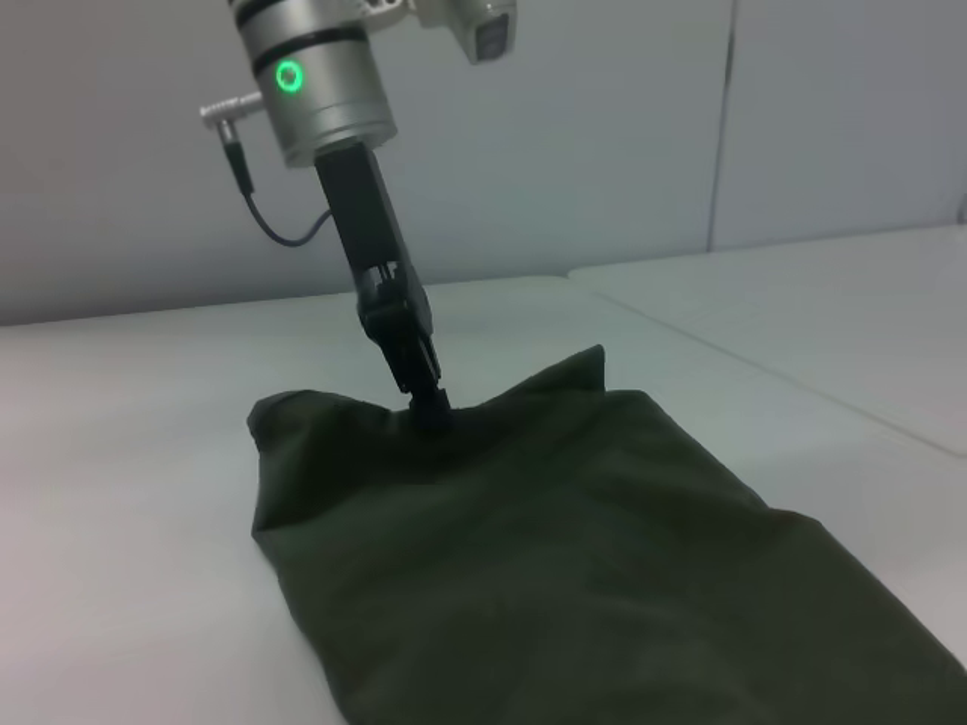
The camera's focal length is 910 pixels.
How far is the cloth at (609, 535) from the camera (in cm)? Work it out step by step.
Real size ≈ 26.6 cm
Opposite edges: (253, 535), (831, 535)
Size in the image = 831 − 253 = 578 px
Depth = focal length × real size / size in the image = 910 × 26.6 / 578 = 41.9 cm
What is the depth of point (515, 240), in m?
0.908
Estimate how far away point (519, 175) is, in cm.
88.4
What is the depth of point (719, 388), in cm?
62.8
